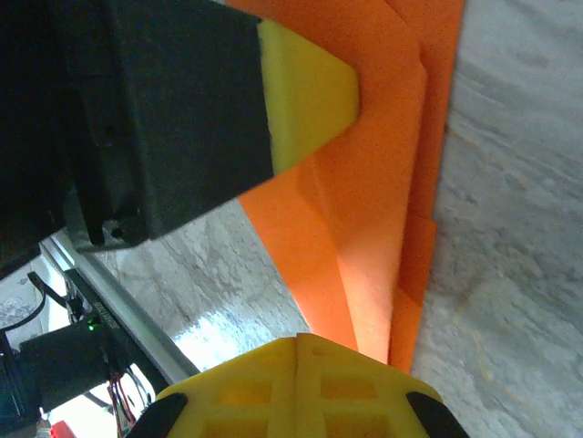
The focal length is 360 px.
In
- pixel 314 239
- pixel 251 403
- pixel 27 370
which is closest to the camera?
pixel 251 403

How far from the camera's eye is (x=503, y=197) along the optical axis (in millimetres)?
89

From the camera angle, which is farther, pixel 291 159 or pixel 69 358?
pixel 69 358

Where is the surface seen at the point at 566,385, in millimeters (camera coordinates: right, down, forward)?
(68, 41, 88)

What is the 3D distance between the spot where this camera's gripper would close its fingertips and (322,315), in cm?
4.8

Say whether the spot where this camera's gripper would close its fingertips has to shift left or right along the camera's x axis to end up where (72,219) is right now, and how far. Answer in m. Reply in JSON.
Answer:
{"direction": "left", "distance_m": 0.056}

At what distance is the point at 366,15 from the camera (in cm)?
10.1

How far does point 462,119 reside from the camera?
9.1 cm

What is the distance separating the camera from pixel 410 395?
6.2cm

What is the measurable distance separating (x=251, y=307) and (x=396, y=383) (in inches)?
4.48

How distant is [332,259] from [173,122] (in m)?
0.07

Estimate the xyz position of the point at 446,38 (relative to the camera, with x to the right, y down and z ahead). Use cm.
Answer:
(3.9, -4.6, 8.9)

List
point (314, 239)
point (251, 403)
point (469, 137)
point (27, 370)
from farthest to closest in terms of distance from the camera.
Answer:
point (27, 370) → point (314, 239) → point (469, 137) → point (251, 403)

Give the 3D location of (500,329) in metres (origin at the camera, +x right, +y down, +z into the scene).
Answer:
(0.056, 0.030, 0.096)

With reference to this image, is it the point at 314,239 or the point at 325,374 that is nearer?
the point at 325,374

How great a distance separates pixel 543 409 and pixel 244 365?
80 mm

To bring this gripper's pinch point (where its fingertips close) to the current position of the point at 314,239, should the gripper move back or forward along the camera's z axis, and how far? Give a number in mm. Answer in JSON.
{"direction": "forward", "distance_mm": 42}

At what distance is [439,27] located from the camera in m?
0.09

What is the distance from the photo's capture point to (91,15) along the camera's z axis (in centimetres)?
7.5

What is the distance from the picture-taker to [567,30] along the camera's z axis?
0.07m

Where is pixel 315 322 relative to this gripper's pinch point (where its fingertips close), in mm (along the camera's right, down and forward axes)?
(8, 6, 50)

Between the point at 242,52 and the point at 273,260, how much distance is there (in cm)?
9.2

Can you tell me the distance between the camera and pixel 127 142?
0.08 meters

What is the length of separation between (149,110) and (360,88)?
2.43 inches

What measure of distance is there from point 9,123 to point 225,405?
67mm

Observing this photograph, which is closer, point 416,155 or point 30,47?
point 30,47

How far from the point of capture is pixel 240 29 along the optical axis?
0.08m
